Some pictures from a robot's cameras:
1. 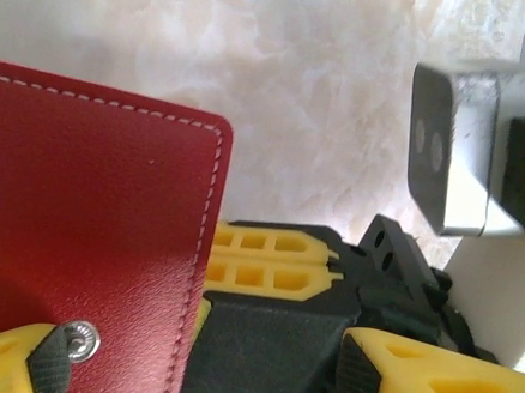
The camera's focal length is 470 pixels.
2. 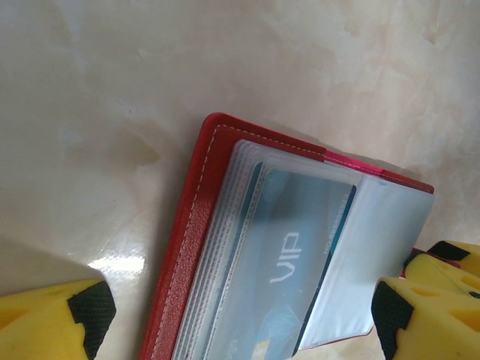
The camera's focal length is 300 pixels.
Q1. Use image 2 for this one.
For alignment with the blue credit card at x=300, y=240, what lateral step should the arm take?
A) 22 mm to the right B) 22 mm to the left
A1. A

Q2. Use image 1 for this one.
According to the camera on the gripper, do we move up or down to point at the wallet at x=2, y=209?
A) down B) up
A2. B

